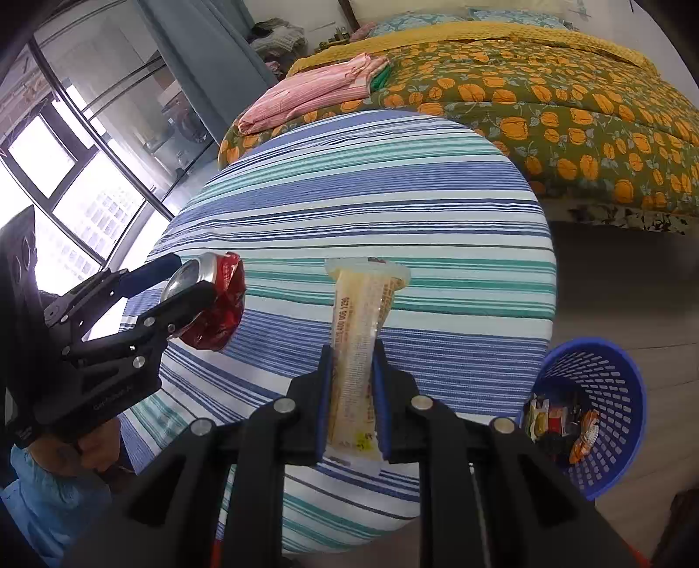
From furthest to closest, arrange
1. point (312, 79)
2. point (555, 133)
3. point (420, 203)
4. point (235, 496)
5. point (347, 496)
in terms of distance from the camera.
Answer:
1. point (312, 79)
2. point (555, 133)
3. point (420, 203)
4. point (347, 496)
5. point (235, 496)

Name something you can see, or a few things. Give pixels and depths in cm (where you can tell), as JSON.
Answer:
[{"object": "round table", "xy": [392, 183], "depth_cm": 28.2}, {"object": "blue perforated basket", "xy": [611, 394]}]

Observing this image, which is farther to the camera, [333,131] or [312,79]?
[312,79]

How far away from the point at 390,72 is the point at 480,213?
583 mm

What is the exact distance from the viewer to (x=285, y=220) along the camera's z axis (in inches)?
12.37

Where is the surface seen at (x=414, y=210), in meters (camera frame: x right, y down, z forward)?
(0.064, -0.077, 0.247)

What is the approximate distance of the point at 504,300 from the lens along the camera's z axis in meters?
0.171

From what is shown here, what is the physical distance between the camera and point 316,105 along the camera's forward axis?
1.565 feet

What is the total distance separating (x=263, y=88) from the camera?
1.471m

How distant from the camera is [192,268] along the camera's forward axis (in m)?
0.172

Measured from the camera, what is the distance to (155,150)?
2.071 meters

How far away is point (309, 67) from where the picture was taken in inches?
31.91

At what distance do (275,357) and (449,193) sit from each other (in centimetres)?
22.6

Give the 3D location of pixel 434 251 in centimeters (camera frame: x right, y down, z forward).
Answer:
(7.1, -3.2, 21.5)

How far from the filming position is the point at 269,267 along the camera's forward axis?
0.275 metres

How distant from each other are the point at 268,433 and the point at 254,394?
155 mm

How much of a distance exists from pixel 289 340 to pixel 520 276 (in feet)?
0.635

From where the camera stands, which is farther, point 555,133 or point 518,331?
point 555,133
